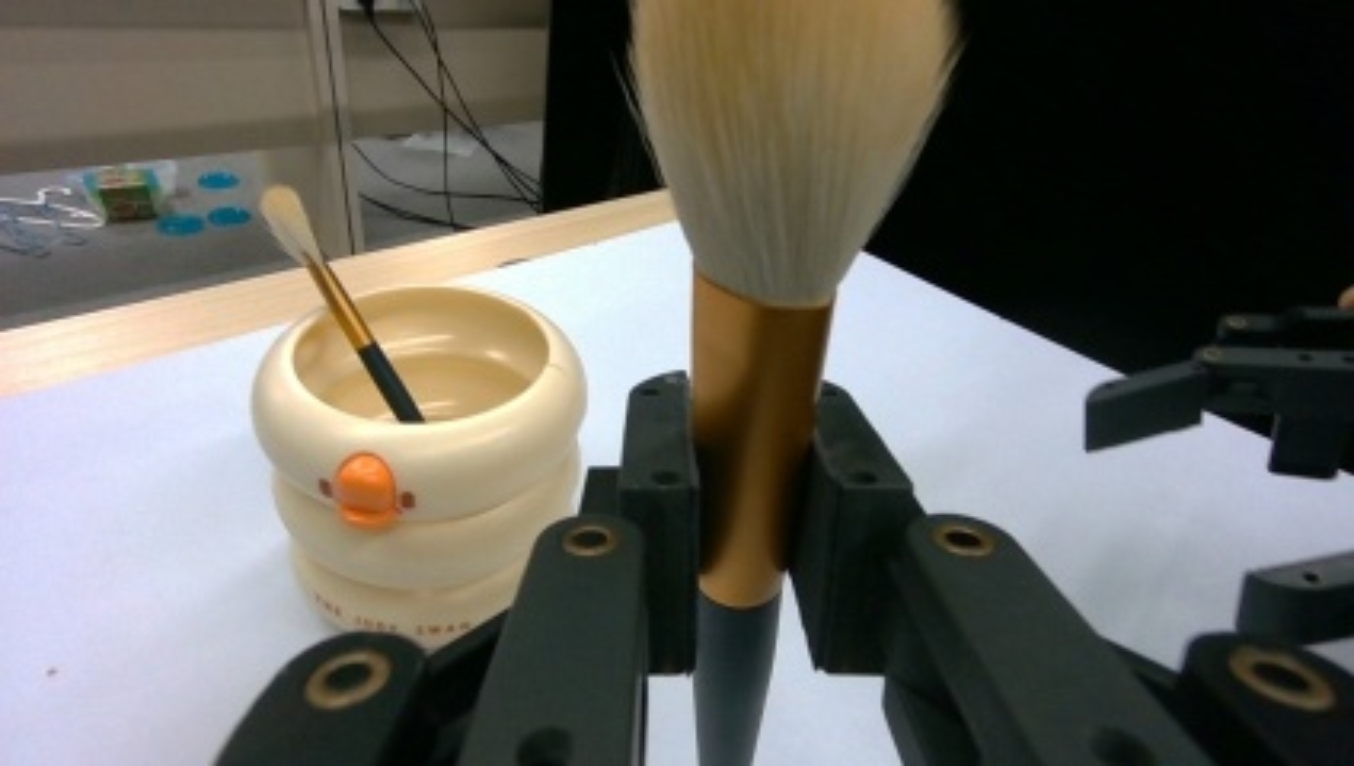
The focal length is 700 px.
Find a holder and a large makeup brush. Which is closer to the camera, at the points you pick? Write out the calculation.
Holder: pixel (423, 480), depth ≈ 18.9 cm
Large makeup brush: pixel (768, 397), depth ≈ 8.1 cm
Comparison: 8.1 < 18.9
Answer: large makeup brush
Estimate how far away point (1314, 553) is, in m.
0.365
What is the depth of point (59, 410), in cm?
30.9
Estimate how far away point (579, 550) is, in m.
0.069
